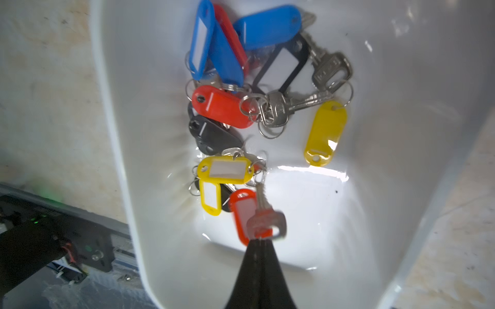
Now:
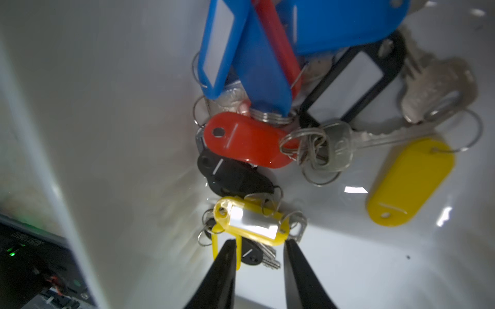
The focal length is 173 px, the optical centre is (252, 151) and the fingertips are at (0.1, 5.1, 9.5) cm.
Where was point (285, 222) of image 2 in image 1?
[251, 168]
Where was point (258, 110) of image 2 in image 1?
[224, 83]
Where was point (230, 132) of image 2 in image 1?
[208, 99]
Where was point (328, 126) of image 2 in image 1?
[269, 95]
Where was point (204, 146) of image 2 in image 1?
[193, 112]
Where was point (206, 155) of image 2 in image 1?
[194, 119]
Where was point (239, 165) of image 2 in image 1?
[217, 127]
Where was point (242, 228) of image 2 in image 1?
[220, 175]
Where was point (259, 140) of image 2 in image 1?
[227, 105]
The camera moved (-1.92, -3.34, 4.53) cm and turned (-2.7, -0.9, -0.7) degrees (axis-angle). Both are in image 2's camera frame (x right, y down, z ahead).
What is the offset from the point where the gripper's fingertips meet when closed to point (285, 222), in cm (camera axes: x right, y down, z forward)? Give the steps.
Same point in image 1: (251, 168)
Lens distortion: small
With the camera's turn undone = (251, 168) rotated by (2.7, 0.9, 0.7) degrees = (254, 160)
Disparity in y = 160 - 222 = -62 px
Pixels from centre = 160 - 151 = 9 px
Depth = (focal length * move down - pixels from centre * move ahead) / disparity = (173 * (-3.34) - 9 * 4.53) / (-62) = (-577.82 - 40.77) / (-62) = -618.59 / (-62) = 10.0 cm
Right of the camera: about 1.9 cm
Down from the camera: about 3.8 cm
Offset = (right, down, depth) - fingertips = (1.9, 3.8, 10.0) - (0.1, 5.1, 9.5) = (1.8, -1.3, 0.5) cm
If I closed now, would that point be between the fingertips? maybe
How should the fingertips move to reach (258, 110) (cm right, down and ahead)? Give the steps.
Same point in image 1: (224, 83)
Lens distortion: small, but non-square pixels can throw off triangulation
Depth: about 7.7 cm
Right of the camera = (x - centre x) * depth / focal length = (258 - 252) * 7.7 / 173 = 0.3 cm
Down from the camera = (y - centre y) * depth / focal length = (110 - 151) * 7.7 / 173 = -1.8 cm
Offset = (right, down, depth) - fingertips = (0.3, -1.8, 7.7) - (0.1, 5.1, 9.5) = (0.2, -6.9, -1.8) cm
If I closed now, would that point be between the fingertips? no
